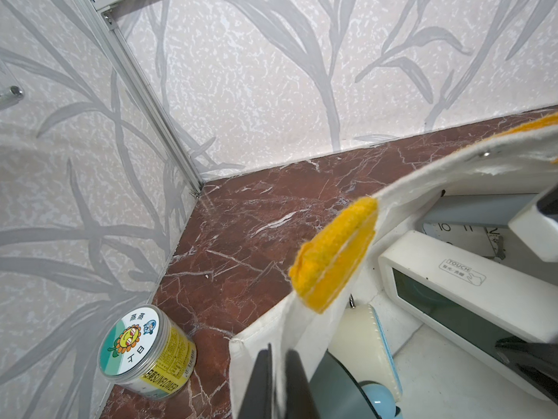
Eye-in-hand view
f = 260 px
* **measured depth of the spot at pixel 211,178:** 73 cm
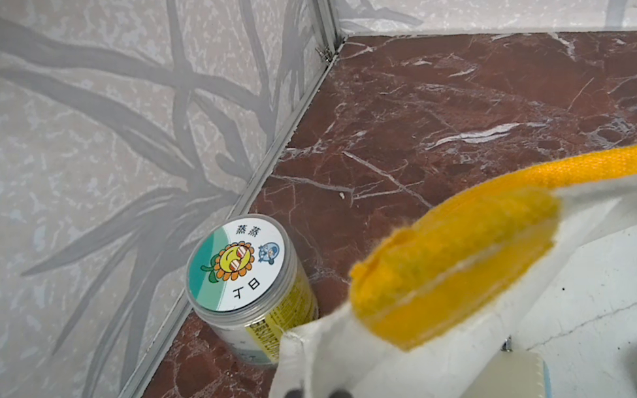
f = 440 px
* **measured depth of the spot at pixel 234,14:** 51 cm
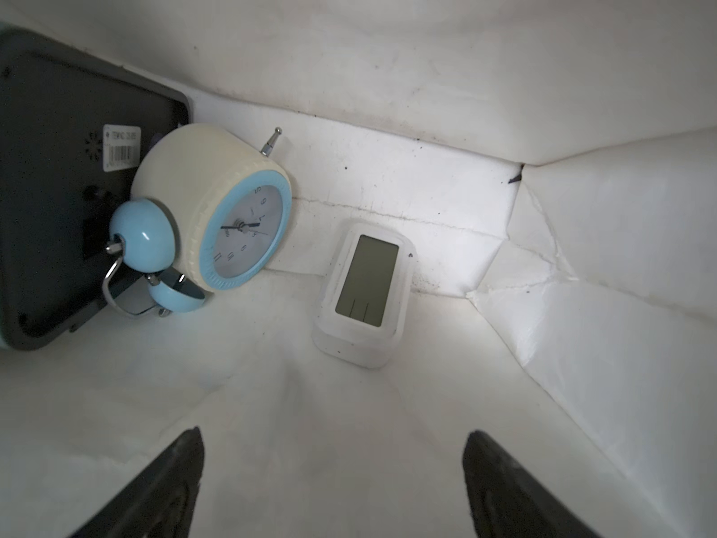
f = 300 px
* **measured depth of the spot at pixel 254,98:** 19 cm
